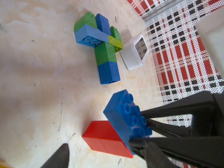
(1) Next target the part-built fork @ (104, 52): what gripper-frame move gets the fingertips there? Answer in centimeters. Count left and up and forward as positive.
Solution: (+0.5, +3.7, +17.3)
